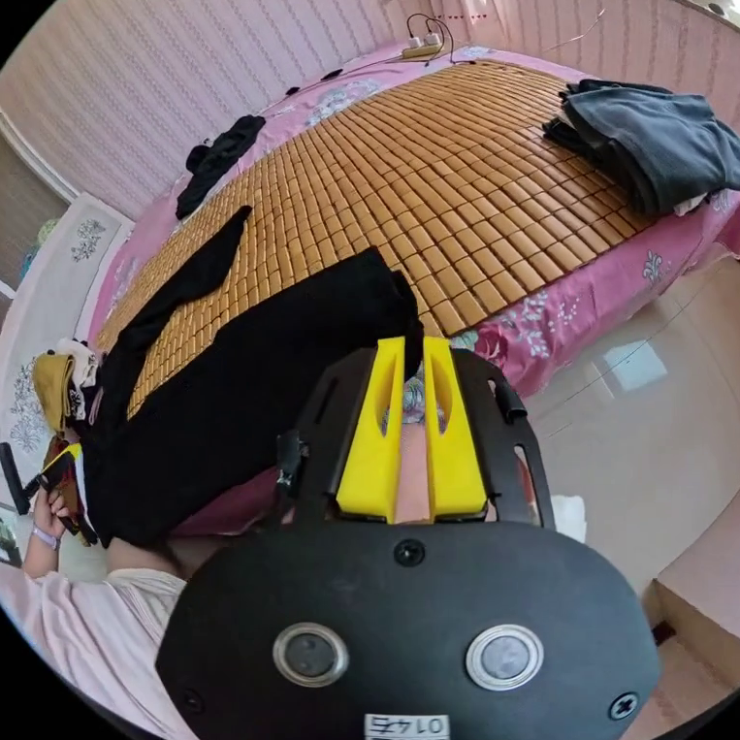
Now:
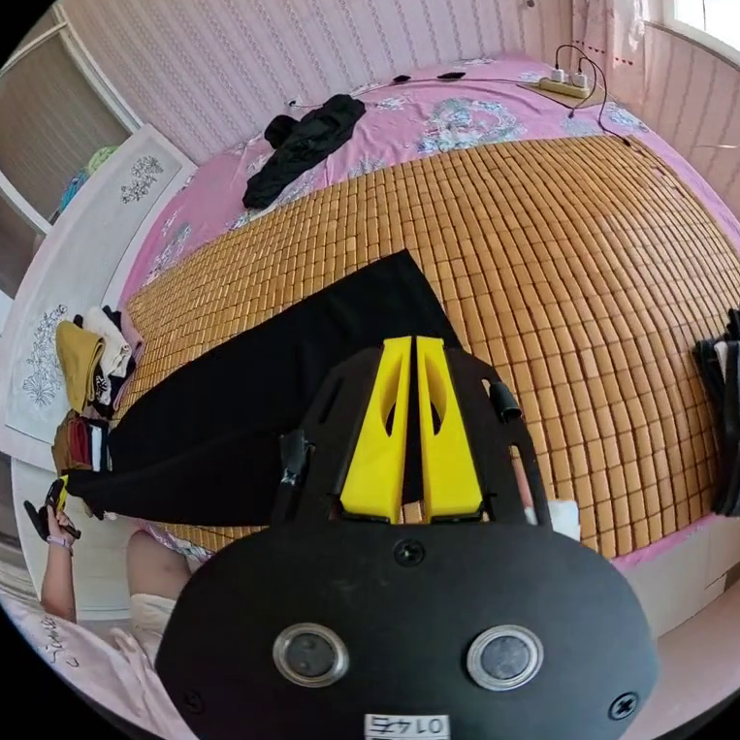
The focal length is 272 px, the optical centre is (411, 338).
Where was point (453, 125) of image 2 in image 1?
[332, 103]
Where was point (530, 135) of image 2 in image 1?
[391, 85]
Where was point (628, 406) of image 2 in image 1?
[491, 180]
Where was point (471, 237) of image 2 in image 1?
[343, 149]
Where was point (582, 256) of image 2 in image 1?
[429, 125]
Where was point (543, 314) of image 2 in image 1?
[400, 161]
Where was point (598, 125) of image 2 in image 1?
[450, 62]
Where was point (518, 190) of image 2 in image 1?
[378, 115]
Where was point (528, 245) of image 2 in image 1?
[385, 136]
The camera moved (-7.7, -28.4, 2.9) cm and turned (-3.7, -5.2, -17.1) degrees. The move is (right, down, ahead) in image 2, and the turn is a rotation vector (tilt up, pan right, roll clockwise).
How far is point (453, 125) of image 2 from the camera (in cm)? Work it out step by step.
Match in image 1: (332, 103)
Lens distortion: too large to triangulate
Depth: about 64.3 cm
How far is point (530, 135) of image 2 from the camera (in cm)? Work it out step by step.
Match in image 1: (391, 85)
Lens distortion: too large to triangulate
Depth: about 55.4 cm
